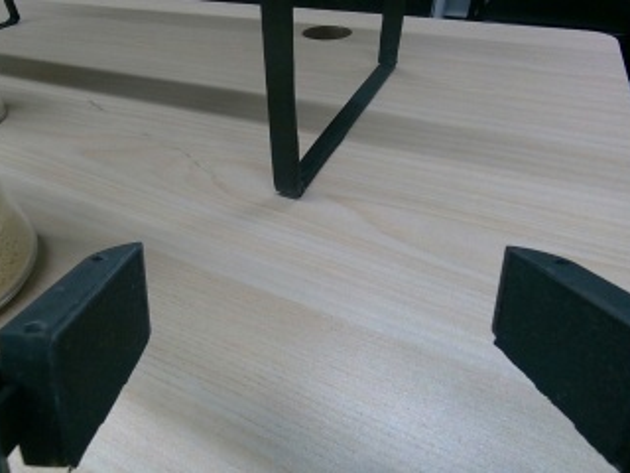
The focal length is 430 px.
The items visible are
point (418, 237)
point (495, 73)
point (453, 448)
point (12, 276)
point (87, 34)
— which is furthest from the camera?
point (87, 34)

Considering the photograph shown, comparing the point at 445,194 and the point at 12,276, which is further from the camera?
the point at 445,194

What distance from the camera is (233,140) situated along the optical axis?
7.75 inches

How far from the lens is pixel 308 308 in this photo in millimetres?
120

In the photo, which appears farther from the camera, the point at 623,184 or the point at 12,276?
the point at 623,184

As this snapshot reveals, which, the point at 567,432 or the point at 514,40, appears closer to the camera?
the point at 567,432

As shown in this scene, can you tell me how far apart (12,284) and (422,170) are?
14.8 cm

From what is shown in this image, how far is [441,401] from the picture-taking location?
0.100 metres

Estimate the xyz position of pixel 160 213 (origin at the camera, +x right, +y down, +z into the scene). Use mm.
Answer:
(-57, -8, 154)

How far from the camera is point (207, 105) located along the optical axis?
230 millimetres

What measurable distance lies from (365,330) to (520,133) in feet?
0.444

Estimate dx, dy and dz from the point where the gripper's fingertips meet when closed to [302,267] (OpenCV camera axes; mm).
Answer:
(-4, 3, 20)

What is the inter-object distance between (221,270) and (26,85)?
229 mm

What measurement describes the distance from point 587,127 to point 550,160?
0.040 m

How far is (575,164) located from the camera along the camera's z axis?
7.01 inches

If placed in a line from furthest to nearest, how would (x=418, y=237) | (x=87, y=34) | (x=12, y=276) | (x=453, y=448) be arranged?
(x=87, y=34)
(x=418, y=237)
(x=12, y=276)
(x=453, y=448)

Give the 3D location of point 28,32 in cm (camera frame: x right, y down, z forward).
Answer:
(-25.3, -18.1, 35.6)

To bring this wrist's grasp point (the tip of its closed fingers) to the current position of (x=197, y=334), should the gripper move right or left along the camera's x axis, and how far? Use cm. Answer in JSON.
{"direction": "left", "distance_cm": 3.1}

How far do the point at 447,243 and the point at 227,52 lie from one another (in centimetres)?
23.0

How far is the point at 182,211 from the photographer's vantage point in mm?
155

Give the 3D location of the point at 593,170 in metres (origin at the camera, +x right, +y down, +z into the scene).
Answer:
(0.108, -0.026, 0.175)

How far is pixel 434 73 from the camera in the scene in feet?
0.839

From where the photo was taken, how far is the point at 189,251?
13.8cm

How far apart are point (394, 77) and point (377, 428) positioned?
8.24 inches

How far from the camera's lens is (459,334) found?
114 millimetres

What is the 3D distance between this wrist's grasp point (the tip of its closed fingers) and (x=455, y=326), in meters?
0.041

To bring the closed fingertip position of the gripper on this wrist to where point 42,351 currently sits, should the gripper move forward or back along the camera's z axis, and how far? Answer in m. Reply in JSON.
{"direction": "back", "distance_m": 0.073}
